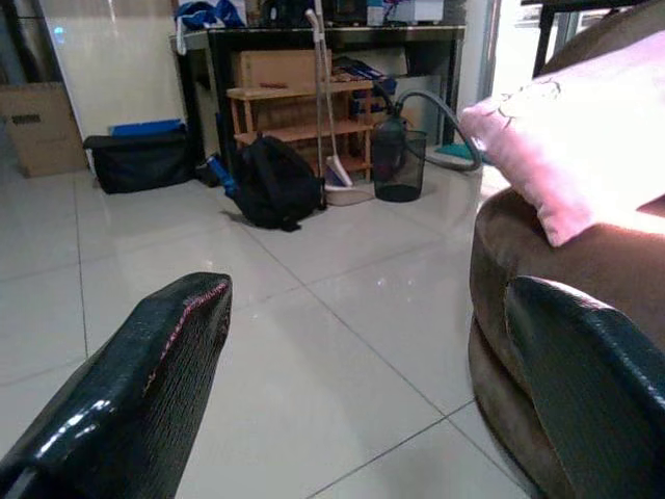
In this image, the depth of the point at (548, 312) is roughly 8.5 cm.
In this image, the depth of the point at (637, 306) is roughly 41.9 cm.
In this image, the depth of the point at (634, 347) is roughly 6.7 cm.
In this image, the depth of the point at (647, 22) is roughly 71.3 cm.
In this image, the depth of the point at (442, 390) is roughly 85.2 cm.
In this image, the depth of the point at (464, 384) is roughly 86.2 cm.
The camera sees the point at (411, 431) at a depth of 77.0 cm.
